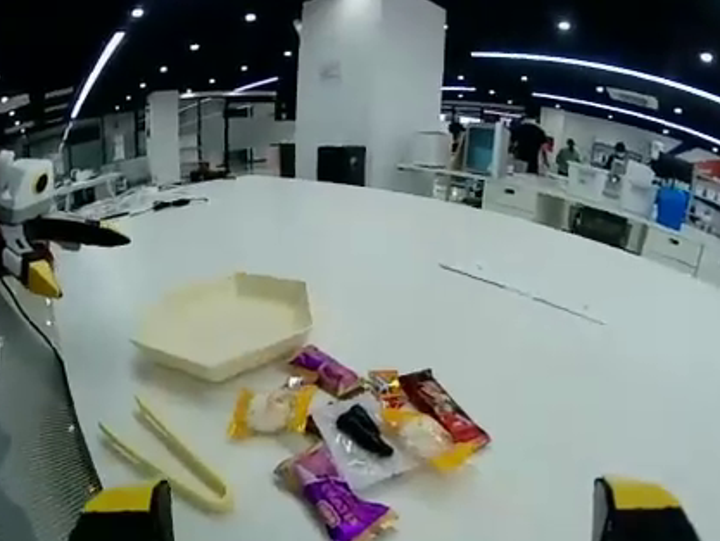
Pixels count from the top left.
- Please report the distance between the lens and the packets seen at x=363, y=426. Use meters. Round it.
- It's about 0.25m away.
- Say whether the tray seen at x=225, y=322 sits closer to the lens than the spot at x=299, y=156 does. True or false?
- true
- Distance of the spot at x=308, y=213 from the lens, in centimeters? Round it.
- Roughly 100cm.
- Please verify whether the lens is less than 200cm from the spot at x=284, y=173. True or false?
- false
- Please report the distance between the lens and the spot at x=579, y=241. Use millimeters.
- 911mm, roughly.
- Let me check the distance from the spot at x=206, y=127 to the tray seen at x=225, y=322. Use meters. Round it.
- Approximately 6.68m.
